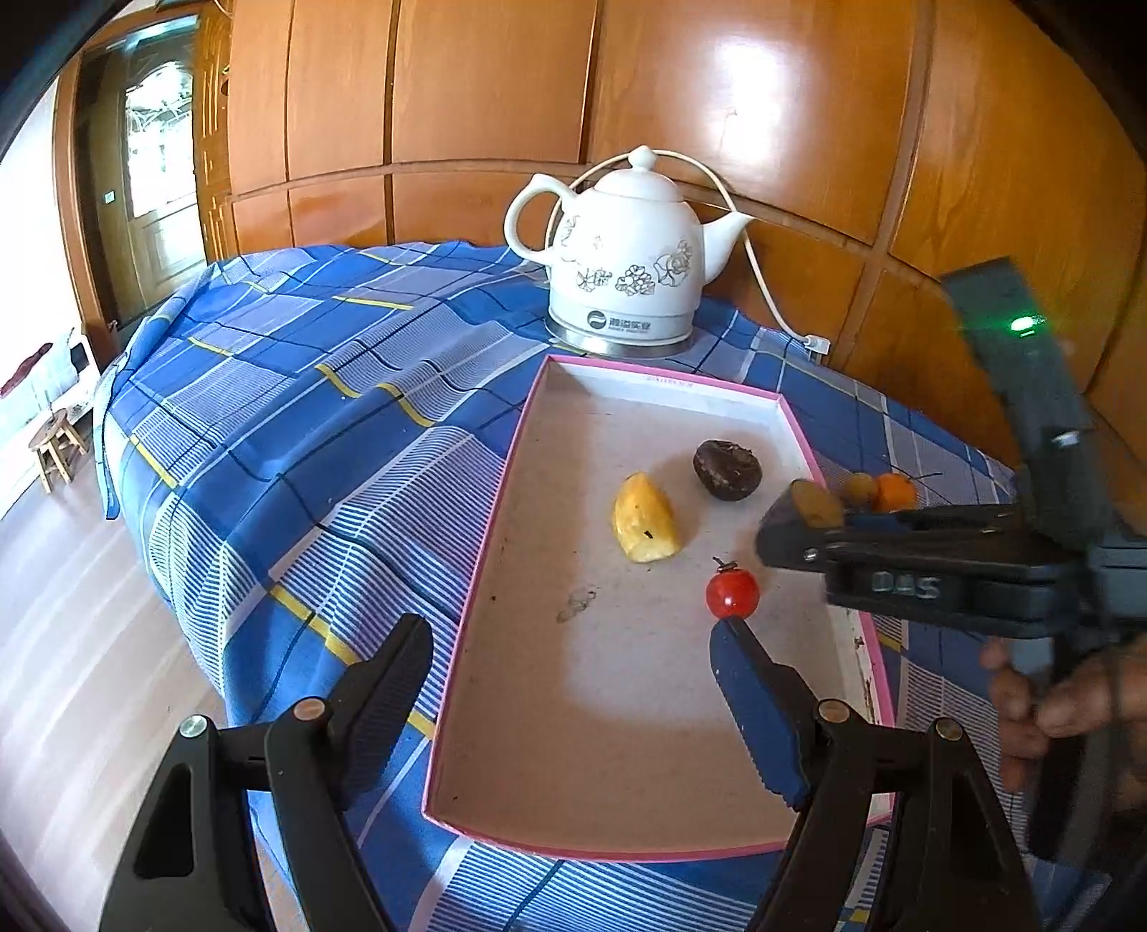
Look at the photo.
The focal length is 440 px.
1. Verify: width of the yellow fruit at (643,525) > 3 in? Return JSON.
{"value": false}
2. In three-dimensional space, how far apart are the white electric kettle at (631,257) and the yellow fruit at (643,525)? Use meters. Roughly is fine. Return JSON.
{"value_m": 0.24}
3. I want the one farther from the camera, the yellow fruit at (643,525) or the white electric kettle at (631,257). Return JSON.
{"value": "white electric kettle"}
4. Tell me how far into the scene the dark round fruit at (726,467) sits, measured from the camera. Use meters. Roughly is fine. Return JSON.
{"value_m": 0.25}
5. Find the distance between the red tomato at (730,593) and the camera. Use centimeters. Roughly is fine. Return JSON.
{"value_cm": 19}
